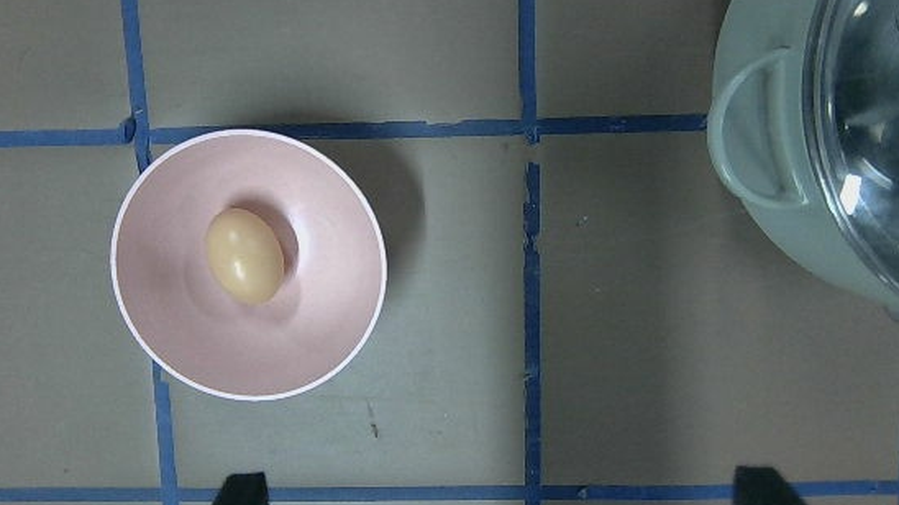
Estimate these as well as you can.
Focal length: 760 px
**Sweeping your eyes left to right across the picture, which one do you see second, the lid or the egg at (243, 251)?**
The lid.

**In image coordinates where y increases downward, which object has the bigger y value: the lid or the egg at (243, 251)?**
The egg.

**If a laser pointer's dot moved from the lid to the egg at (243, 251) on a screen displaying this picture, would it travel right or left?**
Left.

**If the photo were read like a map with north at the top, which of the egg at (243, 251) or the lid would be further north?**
The lid.

